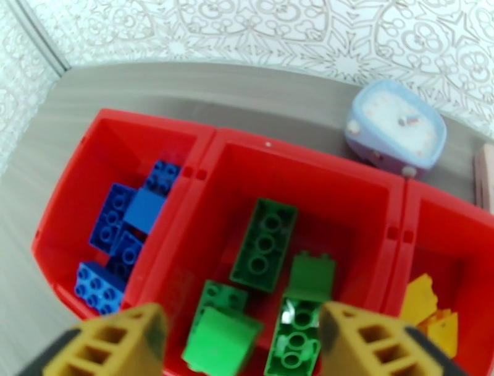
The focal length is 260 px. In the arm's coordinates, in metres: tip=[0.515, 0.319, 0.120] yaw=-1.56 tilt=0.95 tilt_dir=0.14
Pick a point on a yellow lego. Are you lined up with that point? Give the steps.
Yellow lego: at (419, 306)
Where the gripper would land if lowered straight down: (271, 312)
Error right in the picture: about 0.107 m
Error up in the picture: about -0.011 m (measured parallel to the ground, though from here the point appears above the landing spot)
Picture right, in the arm's axes = (cos(yaw), sin(yaw)) = (cos(-1.56), sin(-1.56)) = (0.011, -1.000)
Picture up, in the arm's axes = (-sin(yaw), cos(yaw)) = (1.000, 0.011)
Move = error right * picture right + error up * picture up = 0.107 * (0.011, -1.000) + (-0.011) * (1.000, 0.011) = (-0.010, -0.107) m
New position = tip + move = (0.515, 0.319) + (-0.010, -0.107) = (0.505, 0.212) m
Length of the move = sqrt((-0.010)^2 + (-0.107)^2) = 0.107 m
Lined up (within 0.02 m)? 0.107 >= 0.02, so no
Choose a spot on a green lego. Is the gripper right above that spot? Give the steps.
Green lego: at (256, 269)
Where the gripper would land if lowered straight down: (271, 312)
Error right in the picture: about -0.009 m
Error up in the picture: about 0.032 m
Picture right, in the arm's axes = (cos(yaw), sin(yaw)) = (cos(-1.56), sin(-1.56)) = (0.011, -1.000)
Picture up, in the arm's axes = (-sin(yaw), cos(yaw)) = (1.000, 0.011)
Move = error right * picture right + error up * picture up = -0.009 * (0.011, -1.000) + 0.032 * (1.000, 0.011) = (0.032, 0.009) m
New position = tip + move = (0.515, 0.319) + (0.032, 0.009) = (0.547, 0.328) m
Length of the move = sqrt(0.032^2 + 0.009^2) = 0.033 m
Lined up (within 0.02 m)? 0.033 >= 0.02, so no
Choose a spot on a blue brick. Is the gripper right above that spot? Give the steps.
Blue brick: at (102, 290)
Where the gripper would land if lowered straight down: (271, 312)
Error right in the picture: about -0.123 m
Error up in the picture: about 0.007 m
Picture right, in the arm's axes = (cos(yaw), sin(yaw)) = (cos(-1.56), sin(-1.56)) = (0.011, -1.000)
Picture up, in the arm's axes = (-sin(yaw), cos(yaw)) = (1.000, 0.011)
Move = error right * picture right + error up * picture up = -0.123 * (0.011, -1.000) + 0.007 * (1.000, 0.011) = (0.006, 0.123) m
New position = tip + move = (0.515, 0.319) + (0.006, 0.123) = (0.521, 0.442) m
Length of the move = sqrt(0.006^2 + 0.123^2) = 0.123 m
Lined up (within 0.02 m)? 0.123 >= 0.02, so no
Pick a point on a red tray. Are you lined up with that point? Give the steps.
Red tray: at (446, 243)
Where the gripper would land if lowered straight down: (271, 312)
Error right in the picture: about 0.144 m
Error up in the picture: about 0.031 m
Picture right, in the arm's axes = (cos(yaw), sin(yaw)) = (cos(-1.56), sin(-1.56)) = (0.011, -1.000)
Picture up, in the arm's axes = (-sin(yaw), cos(yaw)) = (1.000, 0.011)
Move = error right * picture right + error up * picture up = 0.144 * (0.011, -1.000) + 0.031 * (1.000, 0.011) = (0.033, -0.144) m
New position = tip + move = (0.515, 0.319) + (0.033, -0.144) = (0.548, 0.175) m
Length of the move = sqrt(0.033^2 + (-0.144)^2) = 0.148 m
Lined up (within 0.02 m)? 0.148 >= 0.02, so no
